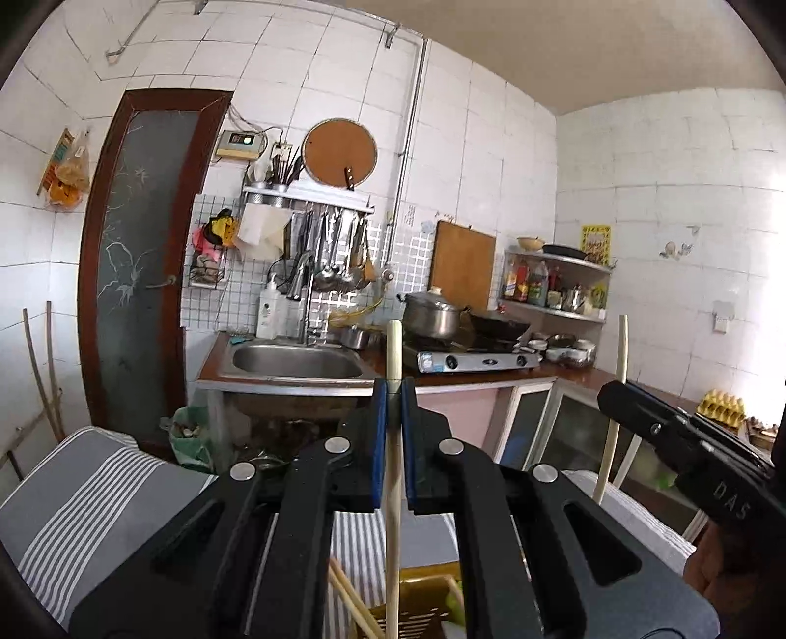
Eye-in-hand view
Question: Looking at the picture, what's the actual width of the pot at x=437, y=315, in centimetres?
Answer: 23.5cm

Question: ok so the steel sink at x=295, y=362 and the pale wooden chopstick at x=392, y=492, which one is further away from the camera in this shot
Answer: the steel sink

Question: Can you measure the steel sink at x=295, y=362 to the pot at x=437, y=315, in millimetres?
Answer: 575mm

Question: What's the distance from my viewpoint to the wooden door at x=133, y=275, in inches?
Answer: 39.3in

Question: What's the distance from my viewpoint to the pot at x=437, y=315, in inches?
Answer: 47.1in

